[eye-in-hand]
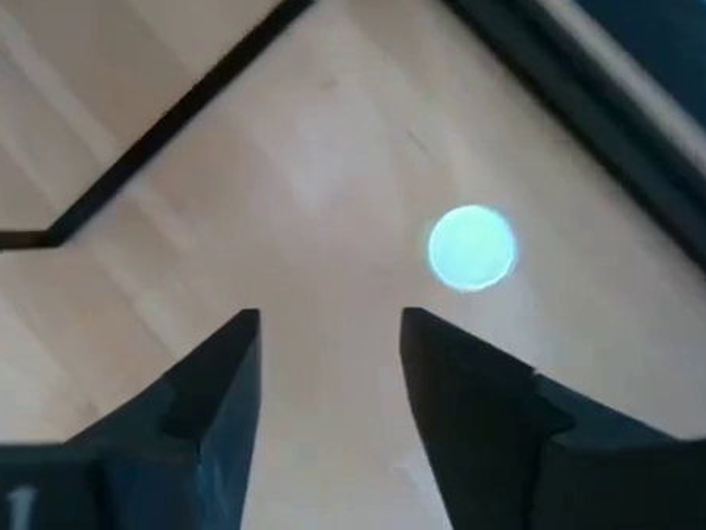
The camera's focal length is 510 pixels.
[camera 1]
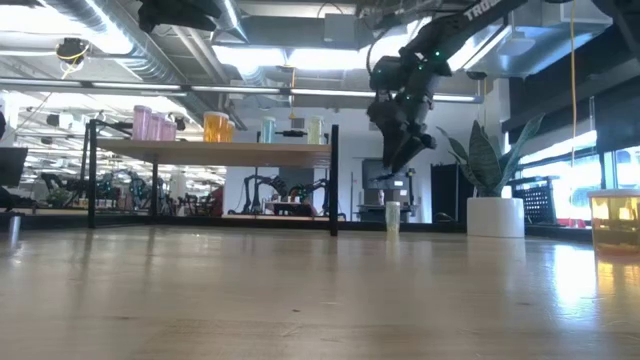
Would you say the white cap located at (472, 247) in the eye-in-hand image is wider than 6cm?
No
